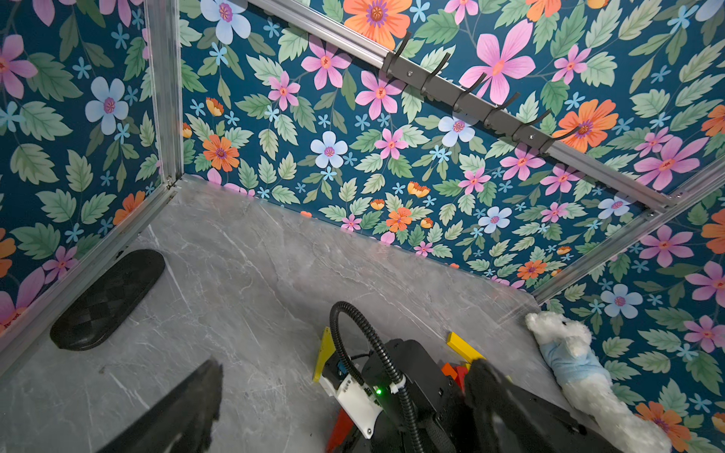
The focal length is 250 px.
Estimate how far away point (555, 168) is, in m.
0.60
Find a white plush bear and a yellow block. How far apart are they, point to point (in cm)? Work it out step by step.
White plush bear: at (562, 335), depth ~ 62.0 cm
Yellow block: at (459, 345), depth ~ 58.2 cm
Difference across the image ~ 27.1 cm
Depth difference = 62.0 - 58.2 = 3.8 cm
Straight-line distance = sqrt(difference across the image**2 + depth difference**2) = sqrt(27.1**2 + 3.8**2) = 27.4 cm
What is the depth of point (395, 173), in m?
0.63
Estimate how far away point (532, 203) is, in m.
0.66
